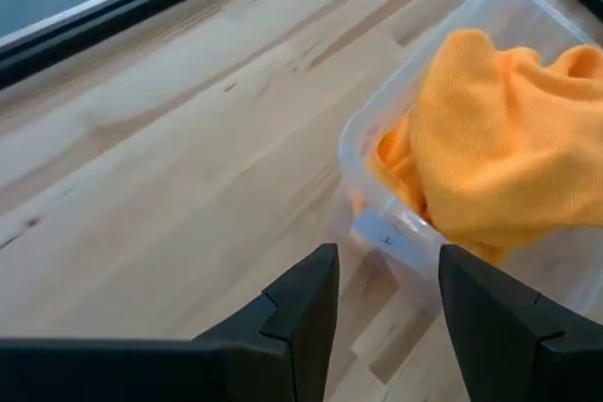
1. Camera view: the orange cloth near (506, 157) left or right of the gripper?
To bring the tool in line with the orange cloth near (506, 157), nudge it right.
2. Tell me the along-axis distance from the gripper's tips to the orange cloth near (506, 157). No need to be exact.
Along the gripper's pointing direction, the orange cloth near (506, 157) lies ahead of the fingertips by 15 centimetres.
